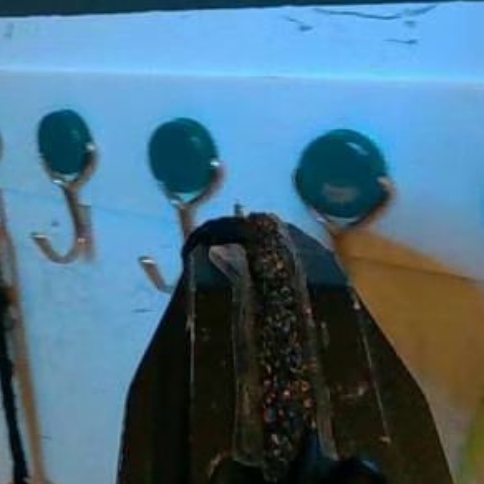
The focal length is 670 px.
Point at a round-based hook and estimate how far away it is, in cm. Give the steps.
Position in the image: (343, 184)
Opposite edges: (312, 141), (375, 214)
Size in pixels = √((375 − 312)² + (214 − 141)²) = 96 px
Real size ≈ 2.0 cm
Depth = focal length × real size / size in pixels = 670 × 2.0 / 96 = 14.0 cm
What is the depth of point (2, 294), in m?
0.23
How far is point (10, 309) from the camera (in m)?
0.23
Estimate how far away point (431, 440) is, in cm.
7.1
